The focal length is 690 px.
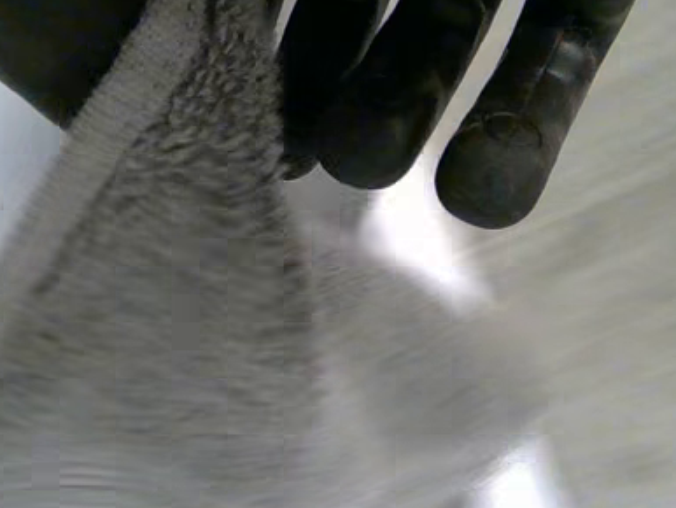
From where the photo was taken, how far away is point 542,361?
1.974 ft

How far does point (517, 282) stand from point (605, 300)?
74 mm

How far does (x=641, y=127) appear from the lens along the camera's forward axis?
58.2 centimetres

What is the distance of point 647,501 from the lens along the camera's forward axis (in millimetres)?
542

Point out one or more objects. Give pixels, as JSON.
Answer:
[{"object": "towel", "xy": [179, 395]}]

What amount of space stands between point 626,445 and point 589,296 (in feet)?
0.387

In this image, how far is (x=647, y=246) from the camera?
56.7 centimetres

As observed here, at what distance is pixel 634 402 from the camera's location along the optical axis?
55.6 cm

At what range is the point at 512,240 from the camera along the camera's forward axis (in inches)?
24.84

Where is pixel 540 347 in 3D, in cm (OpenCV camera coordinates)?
(17.0, 7.9, 60.3)

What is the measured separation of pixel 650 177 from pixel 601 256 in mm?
73

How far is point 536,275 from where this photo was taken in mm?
614

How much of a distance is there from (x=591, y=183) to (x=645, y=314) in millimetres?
116

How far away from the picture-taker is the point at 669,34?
579 millimetres

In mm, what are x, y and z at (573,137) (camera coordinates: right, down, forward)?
(202, -101, 612)
